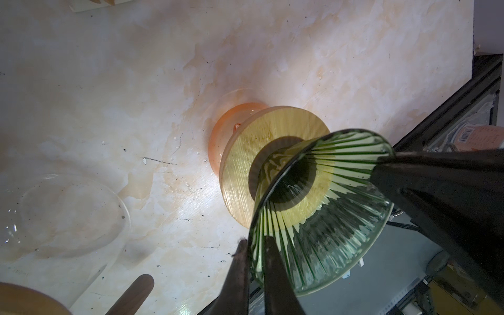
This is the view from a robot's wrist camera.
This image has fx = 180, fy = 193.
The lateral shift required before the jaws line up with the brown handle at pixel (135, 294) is 12.2 centimetres to the left.
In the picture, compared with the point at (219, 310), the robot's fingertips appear higher.
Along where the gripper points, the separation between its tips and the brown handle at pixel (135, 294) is 4.0 centimetres.
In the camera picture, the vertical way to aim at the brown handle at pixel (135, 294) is down.
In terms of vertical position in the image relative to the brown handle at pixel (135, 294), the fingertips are further up.
